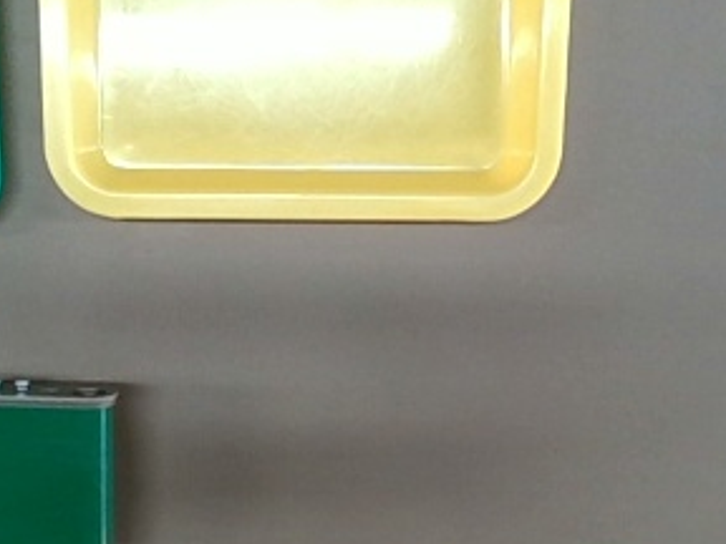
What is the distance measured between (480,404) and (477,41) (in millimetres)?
197

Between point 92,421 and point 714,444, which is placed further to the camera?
point 714,444

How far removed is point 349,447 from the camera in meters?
0.547

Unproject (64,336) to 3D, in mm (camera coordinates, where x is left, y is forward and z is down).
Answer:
(165, 527, 36)

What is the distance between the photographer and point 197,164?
0.521 meters

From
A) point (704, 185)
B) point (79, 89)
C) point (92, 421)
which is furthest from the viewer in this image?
point (704, 185)

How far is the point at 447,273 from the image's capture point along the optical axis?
1.771 ft

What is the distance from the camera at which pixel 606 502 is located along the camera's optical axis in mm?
564

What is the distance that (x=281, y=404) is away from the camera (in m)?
0.541

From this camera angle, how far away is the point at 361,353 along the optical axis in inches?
21.31

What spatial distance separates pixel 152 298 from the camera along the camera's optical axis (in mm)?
528

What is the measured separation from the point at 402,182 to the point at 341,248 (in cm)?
4.8

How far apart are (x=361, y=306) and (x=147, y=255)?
0.120m

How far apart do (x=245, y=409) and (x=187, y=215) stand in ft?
0.382

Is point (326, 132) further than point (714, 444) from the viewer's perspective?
No

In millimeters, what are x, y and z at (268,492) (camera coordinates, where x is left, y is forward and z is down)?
(54, 547, 126)

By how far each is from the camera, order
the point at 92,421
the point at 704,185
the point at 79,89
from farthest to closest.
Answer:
the point at 704,185
the point at 79,89
the point at 92,421

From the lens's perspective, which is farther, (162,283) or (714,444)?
(714,444)

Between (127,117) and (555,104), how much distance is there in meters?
0.224

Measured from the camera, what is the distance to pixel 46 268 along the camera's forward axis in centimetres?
52.1

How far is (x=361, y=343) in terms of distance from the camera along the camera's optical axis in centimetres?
54.1

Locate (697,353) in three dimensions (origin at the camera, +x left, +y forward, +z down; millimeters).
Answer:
(-186, 557, 47)

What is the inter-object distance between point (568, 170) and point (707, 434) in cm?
17.3
